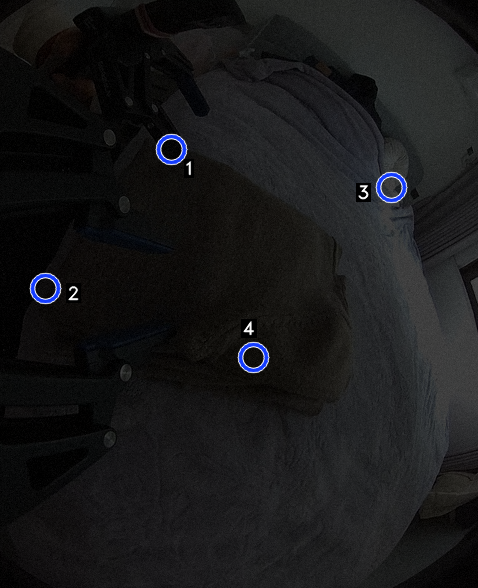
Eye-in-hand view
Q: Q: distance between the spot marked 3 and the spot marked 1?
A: Straight-line distance, the spot marked 3 to the spot marked 1: 1.54 m.
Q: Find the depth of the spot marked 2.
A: The spot marked 2 appears at a camera distance of 0.11 m.
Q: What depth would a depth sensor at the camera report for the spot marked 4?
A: The distance between the lens and the spot marked 4 is 0.13 m.
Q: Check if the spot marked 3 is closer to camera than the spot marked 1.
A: no
